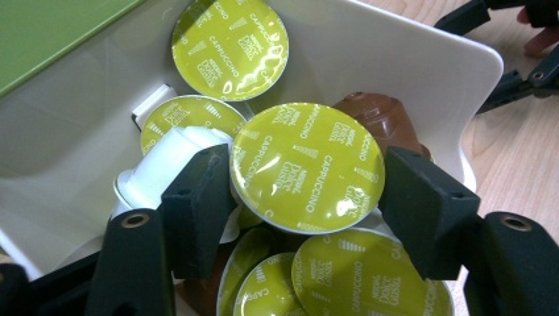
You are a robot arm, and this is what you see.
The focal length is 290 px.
Operator: Distance from the white tray near <422, 59> to the point at <347, 65>? Report lengths in meters.
Robot: 0.033 m
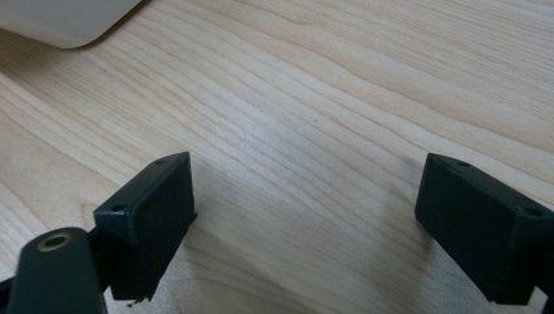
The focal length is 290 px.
Operator: Distance from the point at <422, 114> to the white box near <64, 22>? Report lengths in meters.
Robot: 0.162 m
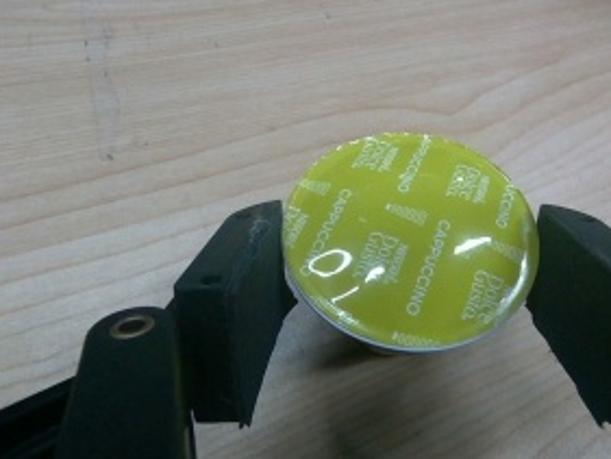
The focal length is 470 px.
Operator: Distance from the point at <490, 127> to the wooden table near <122, 94>? Report lengths in meters.
Robot: 0.135 m
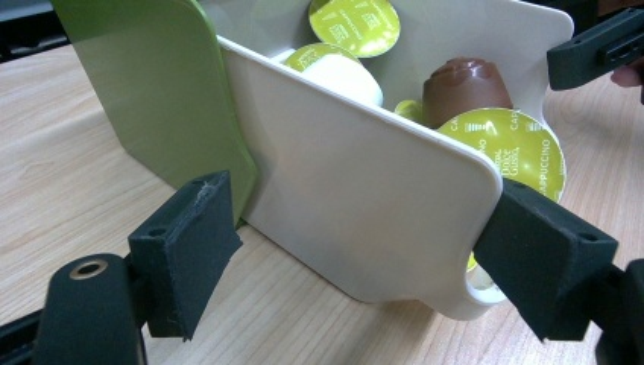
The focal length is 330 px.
Operator: Distance from the brown capsule near <467, 84> to the point at <234, 199>? Report lengths in meters.
Robot: 0.128 m
